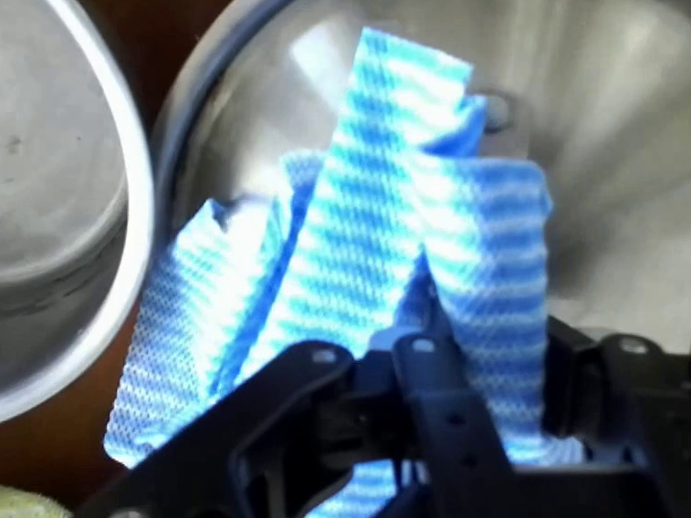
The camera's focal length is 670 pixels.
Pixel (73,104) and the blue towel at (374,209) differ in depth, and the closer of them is the blue towel at (374,209).
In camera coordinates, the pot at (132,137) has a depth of 168 millimeters.
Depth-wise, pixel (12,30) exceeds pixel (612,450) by 132 millimeters.
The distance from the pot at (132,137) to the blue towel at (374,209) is 64 millimeters.
